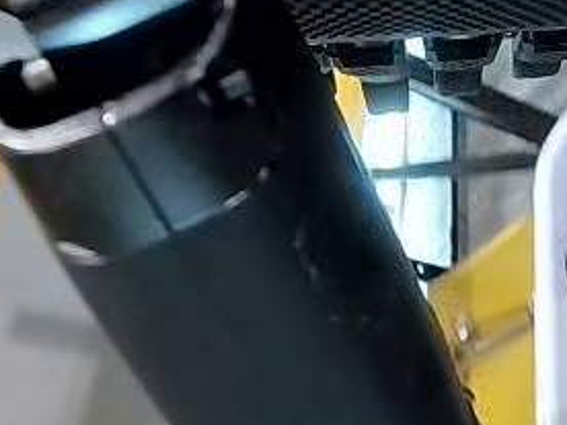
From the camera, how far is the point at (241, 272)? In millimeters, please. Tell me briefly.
Close to 58 mm.
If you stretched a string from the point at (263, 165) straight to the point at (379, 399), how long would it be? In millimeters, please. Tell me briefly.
Roughly 29 mm.
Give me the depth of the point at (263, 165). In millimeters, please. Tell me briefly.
I'd say 56 mm.
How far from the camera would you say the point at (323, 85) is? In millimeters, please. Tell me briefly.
Looks like 64 mm.
